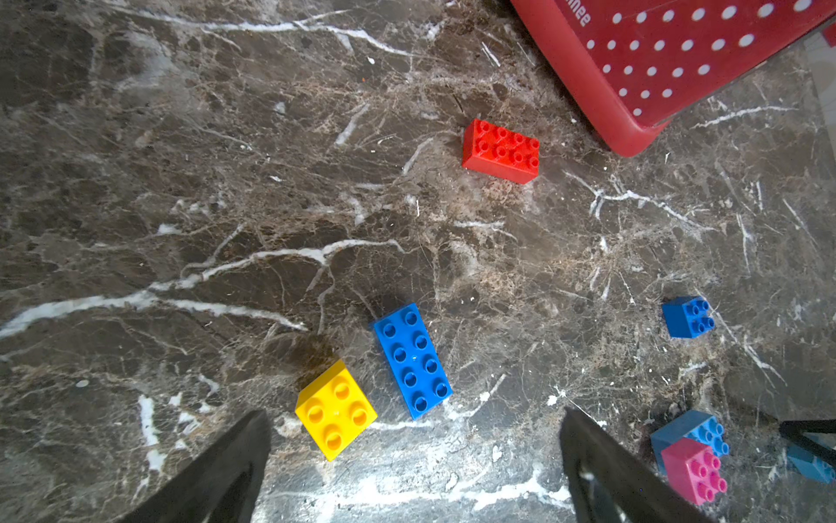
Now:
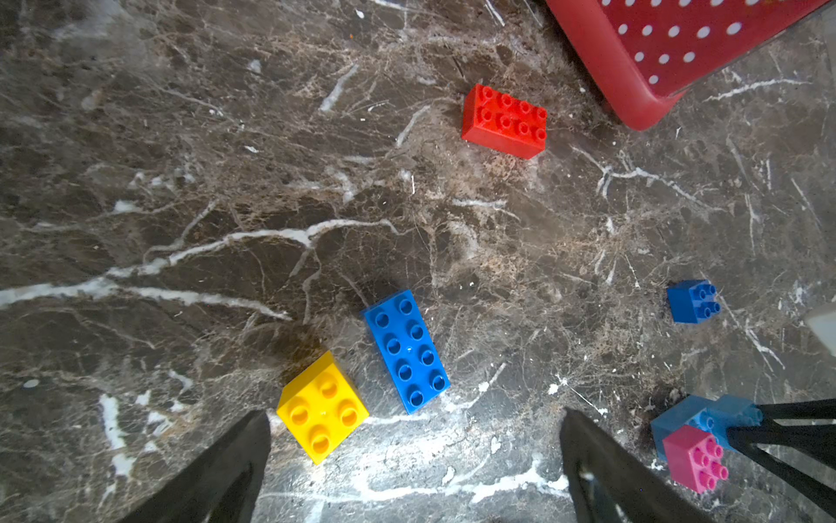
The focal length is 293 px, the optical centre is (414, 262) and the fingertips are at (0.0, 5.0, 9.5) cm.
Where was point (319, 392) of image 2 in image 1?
[333, 393]
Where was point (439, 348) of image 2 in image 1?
[442, 359]
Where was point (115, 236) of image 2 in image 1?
[157, 254]
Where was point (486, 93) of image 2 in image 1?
[483, 127]
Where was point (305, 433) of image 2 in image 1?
[320, 431]
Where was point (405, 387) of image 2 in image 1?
[410, 393]
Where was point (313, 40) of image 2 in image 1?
[330, 84]
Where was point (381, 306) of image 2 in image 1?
[389, 318]
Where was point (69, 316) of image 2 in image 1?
[116, 324]
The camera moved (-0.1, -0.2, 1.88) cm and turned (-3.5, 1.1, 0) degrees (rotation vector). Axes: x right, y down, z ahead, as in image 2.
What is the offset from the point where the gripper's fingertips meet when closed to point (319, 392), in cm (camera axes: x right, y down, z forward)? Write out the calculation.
In image 1: (333, 393)
Lens distortion: small
Corrected for the turn = (333, 393) rotated by (3.5, -1.1, 0) degrees = (329, 373)
Shift in y = 373 - 392 = -19 px
Pixels from centre = 373 - 262 = 111 px
Depth = (focal length · move down - pixels from centre · move ahead) / shift = (293 · (-0.2) - 111 · 1.88) / (-19) = (-58.6 - 208.68) / (-19) = -267.28 / (-19) = 14.1 cm
Right of the camera ≈ -4.6 cm
Down from the camera ≈ 5.9 cm
Offset = (right, down, depth) - fingertips = (-4.6, 5.9, 14.1) - (0.0, 5.0, 9.5) = (-4.6, 0.9, 4.6) cm
Between the fingers? no
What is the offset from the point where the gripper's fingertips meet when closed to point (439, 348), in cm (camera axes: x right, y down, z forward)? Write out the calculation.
In image 1: (442, 359)
Lens distortion: small
Corrected for the turn = (442, 359) rotated by (3.5, -1.1, 0) degrees = (436, 339)
Shift in y = 339 - 348 = -9 px, too small to triangulate
Estimated depth ≈ 20.4 cm
Right of the camera ≈ 1.7 cm
Down from the camera ≈ 5.7 cm
Offset = (right, down, depth) - fingertips = (1.7, 5.7, 20.4) - (0.0, 5.0, 9.5) = (1.7, 0.7, 10.9) cm
Between the fingers? no
